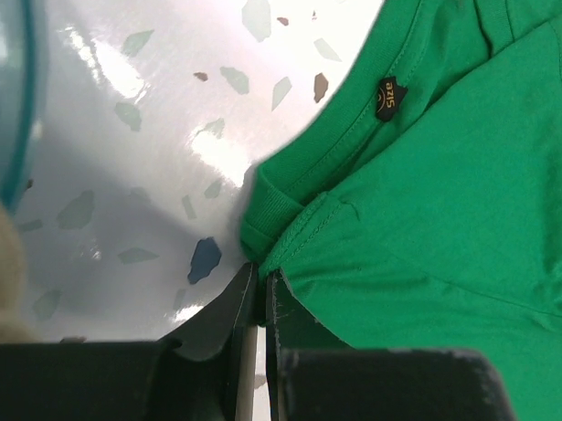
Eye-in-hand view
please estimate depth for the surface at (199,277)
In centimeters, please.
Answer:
15.3 centimeters.
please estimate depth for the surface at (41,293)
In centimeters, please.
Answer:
13.2 centimeters.
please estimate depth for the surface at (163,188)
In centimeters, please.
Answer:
14.1 centimeters.
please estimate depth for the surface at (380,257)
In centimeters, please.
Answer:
18.2 centimeters.
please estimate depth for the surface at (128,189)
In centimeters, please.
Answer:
13.7 centimeters.
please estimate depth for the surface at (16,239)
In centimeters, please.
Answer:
12.6 centimeters.
